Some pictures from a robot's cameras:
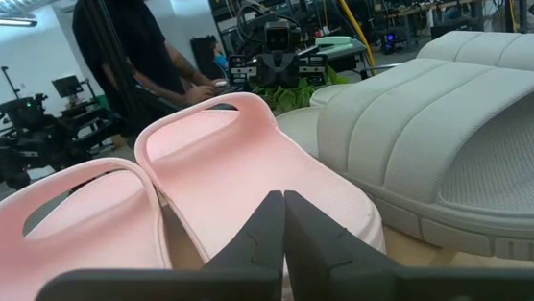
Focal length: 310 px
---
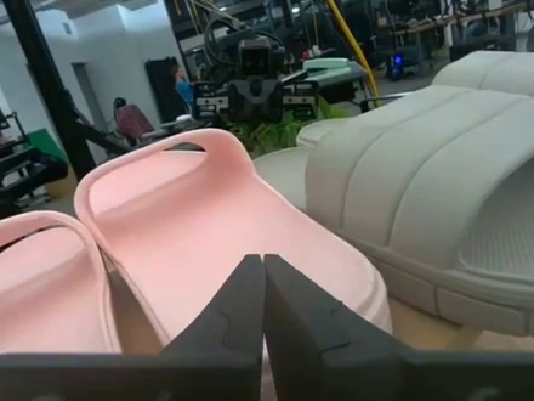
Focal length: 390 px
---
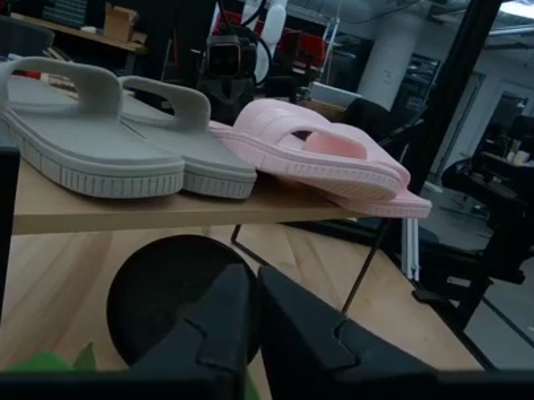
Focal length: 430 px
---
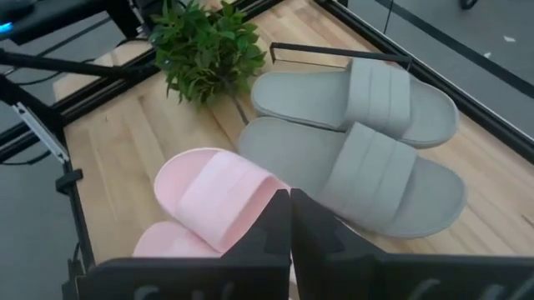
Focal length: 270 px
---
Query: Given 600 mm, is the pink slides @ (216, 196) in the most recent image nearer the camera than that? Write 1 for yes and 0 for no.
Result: 1
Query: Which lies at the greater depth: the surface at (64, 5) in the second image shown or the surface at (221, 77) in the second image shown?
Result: The surface at (64, 5) in the second image shown, I'd say.
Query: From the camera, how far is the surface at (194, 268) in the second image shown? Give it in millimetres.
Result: It's 173 mm away.
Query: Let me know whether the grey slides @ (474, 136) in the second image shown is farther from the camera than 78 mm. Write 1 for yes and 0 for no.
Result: 1
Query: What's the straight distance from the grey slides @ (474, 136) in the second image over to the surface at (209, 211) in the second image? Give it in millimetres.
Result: It's about 123 mm.
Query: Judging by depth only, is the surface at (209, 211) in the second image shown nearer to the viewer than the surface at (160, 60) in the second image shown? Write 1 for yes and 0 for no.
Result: 1
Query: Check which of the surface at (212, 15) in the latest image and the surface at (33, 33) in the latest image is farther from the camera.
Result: The surface at (33, 33) in the latest image, by depth.
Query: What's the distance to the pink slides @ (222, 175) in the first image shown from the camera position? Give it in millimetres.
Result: About 191 mm.
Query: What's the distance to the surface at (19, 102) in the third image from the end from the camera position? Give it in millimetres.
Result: I'd estimate 3883 mm.
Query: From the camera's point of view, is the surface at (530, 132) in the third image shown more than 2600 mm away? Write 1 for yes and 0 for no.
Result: 1
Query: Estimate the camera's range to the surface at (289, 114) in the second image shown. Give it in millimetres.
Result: The camera is 573 mm from the surface at (289, 114) in the second image shown.
